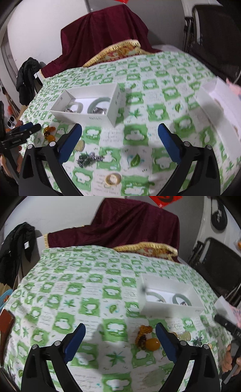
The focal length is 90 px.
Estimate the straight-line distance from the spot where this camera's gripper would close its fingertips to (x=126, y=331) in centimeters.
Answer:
3.8

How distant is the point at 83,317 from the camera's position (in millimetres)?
161

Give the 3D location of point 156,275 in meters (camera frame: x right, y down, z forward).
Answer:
(0.128, -0.084, 0.310)

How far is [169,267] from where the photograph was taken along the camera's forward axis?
398 millimetres

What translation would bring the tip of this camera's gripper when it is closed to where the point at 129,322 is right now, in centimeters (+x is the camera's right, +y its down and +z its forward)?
(1.8, 1.0, 4.1)

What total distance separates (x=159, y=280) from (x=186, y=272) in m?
0.344

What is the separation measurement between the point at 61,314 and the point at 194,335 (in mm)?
307

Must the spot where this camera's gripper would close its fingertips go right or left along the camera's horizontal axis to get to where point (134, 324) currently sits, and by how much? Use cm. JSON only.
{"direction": "right", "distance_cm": 2.7}

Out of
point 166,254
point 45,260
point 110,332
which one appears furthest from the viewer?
point 166,254

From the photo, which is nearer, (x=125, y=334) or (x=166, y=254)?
(x=125, y=334)

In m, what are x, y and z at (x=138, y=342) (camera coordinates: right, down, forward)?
(0.029, 0.072, 0.137)

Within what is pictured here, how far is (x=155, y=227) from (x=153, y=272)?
0.824 feet

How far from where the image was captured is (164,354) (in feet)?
0.436

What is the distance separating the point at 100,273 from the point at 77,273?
0.076m

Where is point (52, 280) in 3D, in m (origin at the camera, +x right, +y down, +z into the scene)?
(-0.203, -0.054, 0.220)

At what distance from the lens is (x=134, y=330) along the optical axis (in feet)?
0.530

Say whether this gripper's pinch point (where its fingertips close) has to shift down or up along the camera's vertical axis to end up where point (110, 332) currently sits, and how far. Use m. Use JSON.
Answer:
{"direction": "down", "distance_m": 0.024}

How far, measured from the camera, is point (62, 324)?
142 millimetres

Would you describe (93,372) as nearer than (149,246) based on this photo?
Yes

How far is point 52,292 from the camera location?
0.188 meters

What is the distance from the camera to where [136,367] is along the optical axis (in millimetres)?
115

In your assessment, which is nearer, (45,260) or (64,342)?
(64,342)

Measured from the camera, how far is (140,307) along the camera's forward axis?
0.618 ft

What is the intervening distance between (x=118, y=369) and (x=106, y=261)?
342 millimetres

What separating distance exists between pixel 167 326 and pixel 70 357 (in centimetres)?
18.3

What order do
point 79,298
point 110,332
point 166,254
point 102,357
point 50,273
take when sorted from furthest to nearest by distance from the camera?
point 166,254
point 50,273
point 79,298
point 110,332
point 102,357

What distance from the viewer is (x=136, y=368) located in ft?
0.371
